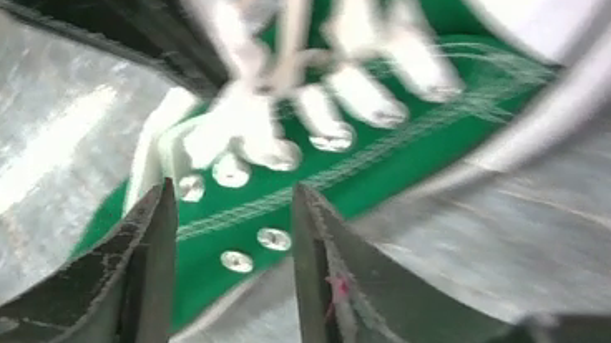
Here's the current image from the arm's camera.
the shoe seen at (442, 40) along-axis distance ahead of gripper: 51 millimeters
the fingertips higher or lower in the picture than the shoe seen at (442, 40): lower
